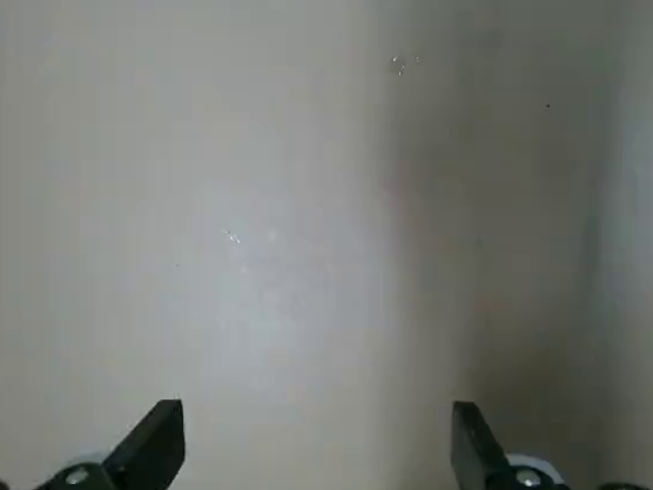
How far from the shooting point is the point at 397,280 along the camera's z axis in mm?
550

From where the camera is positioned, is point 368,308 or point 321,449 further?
point 321,449

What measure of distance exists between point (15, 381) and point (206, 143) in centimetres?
39.7

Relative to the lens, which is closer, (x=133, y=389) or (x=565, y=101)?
(x=565, y=101)

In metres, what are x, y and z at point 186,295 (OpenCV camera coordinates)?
(-0.171, 0.062, 0.563)

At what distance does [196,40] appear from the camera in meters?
0.51

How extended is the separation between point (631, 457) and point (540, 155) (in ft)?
1.40

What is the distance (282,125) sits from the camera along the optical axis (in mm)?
522

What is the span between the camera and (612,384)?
56.5 centimetres

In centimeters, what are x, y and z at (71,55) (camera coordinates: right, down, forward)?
(-28.1, -20.8, 51.6)

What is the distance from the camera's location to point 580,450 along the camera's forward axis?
0.58 meters

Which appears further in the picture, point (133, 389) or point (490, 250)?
point (133, 389)

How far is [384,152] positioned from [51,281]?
1.419 ft

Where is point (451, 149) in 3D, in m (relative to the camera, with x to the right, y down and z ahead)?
(0.143, -0.109, 0.520)

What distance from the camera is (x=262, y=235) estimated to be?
1.791 feet

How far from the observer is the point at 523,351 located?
56.1 centimetres

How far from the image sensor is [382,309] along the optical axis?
0.56 metres

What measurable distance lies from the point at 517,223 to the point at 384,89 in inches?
8.66

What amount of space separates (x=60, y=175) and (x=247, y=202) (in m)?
0.22

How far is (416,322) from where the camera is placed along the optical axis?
55.9 cm

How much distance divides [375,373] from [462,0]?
1.451ft
